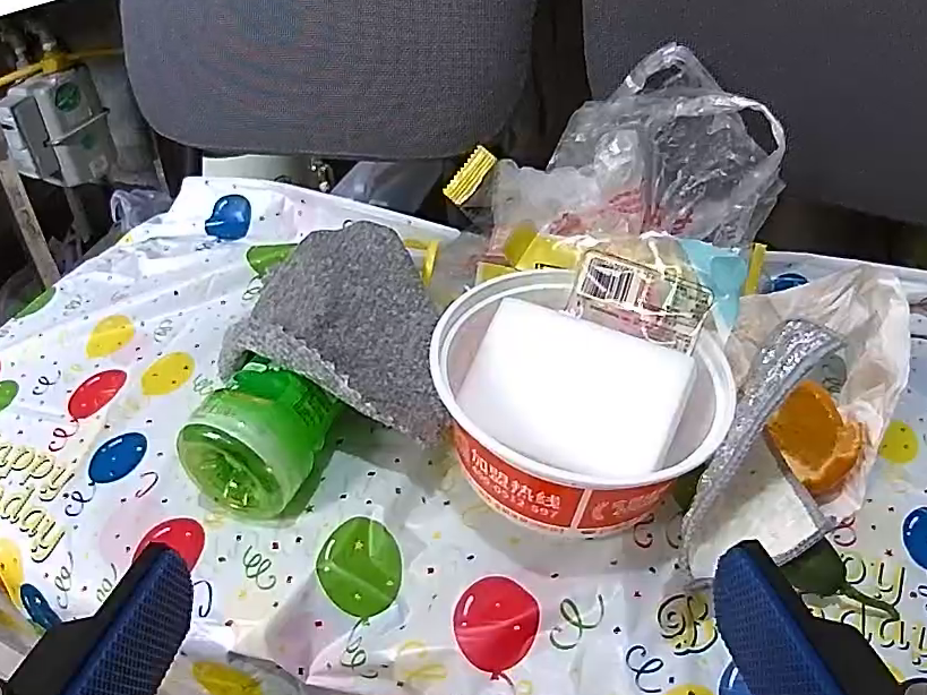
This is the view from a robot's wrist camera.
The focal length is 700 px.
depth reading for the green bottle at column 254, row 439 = 0.323 m
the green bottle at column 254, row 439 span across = 0.068 m
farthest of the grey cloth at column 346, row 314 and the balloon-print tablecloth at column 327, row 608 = the grey cloth
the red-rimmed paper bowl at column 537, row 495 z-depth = 0.296 m
